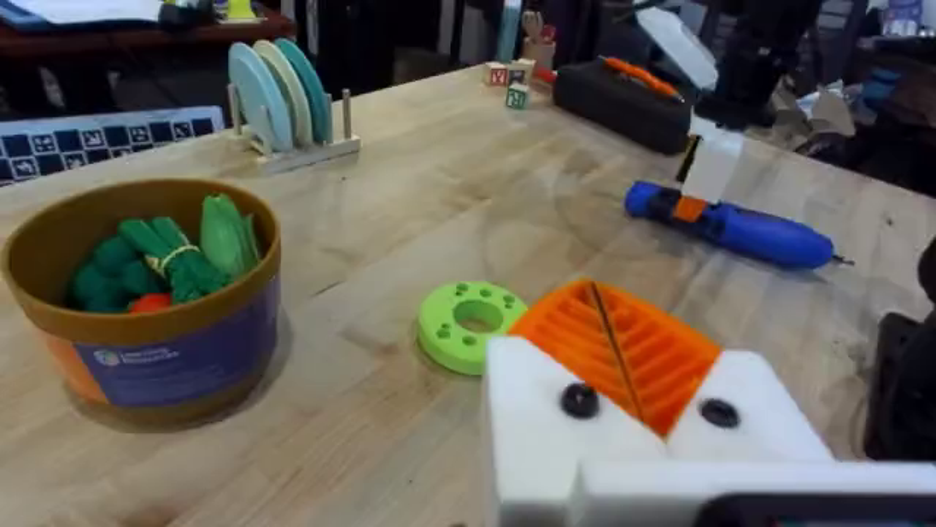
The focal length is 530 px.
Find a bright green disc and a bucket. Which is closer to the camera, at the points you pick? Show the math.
Bright green disc: at (470, 312), depth ≈ 41.7 cm
Bucket: at (164, 366), depth ≈ 27.6 cm
Compare the depths: 27.6 < 41.7
Closer: bucket
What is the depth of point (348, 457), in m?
0.317
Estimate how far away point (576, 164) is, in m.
0.695
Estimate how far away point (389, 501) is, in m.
0.298
